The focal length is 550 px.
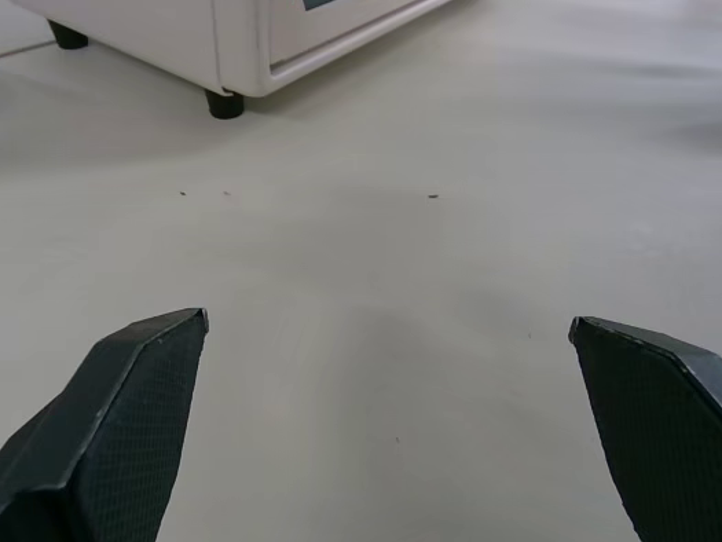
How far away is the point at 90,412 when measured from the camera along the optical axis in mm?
62

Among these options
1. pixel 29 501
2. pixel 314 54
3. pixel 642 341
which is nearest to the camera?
pixel 29 501

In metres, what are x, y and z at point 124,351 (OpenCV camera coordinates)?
(-0.032, 0.011, 0.072)

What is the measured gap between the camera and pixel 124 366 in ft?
0.224

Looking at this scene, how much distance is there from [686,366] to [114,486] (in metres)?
0.074

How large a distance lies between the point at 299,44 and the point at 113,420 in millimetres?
214

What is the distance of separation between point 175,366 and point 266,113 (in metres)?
0.190

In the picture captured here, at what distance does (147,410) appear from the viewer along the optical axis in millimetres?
71

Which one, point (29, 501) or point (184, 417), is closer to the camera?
point (29, 501)

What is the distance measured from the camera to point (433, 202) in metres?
0.209

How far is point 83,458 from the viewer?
5.7cm

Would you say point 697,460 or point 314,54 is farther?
point 314,54

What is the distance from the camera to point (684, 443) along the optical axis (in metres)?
0.068

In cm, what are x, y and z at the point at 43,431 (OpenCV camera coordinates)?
(-3.6, 1.8, 6.0)

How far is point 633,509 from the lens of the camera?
3.05 inches

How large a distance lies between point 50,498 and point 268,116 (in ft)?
0.712

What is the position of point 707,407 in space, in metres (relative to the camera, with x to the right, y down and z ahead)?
(0.043, 0.017, 0.066)

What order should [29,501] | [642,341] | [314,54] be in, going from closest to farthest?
[29,501]
[642,341]
[314,54]

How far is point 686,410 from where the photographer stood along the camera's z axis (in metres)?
0.069

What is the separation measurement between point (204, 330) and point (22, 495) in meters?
0.048

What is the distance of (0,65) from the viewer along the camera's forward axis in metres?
0.276
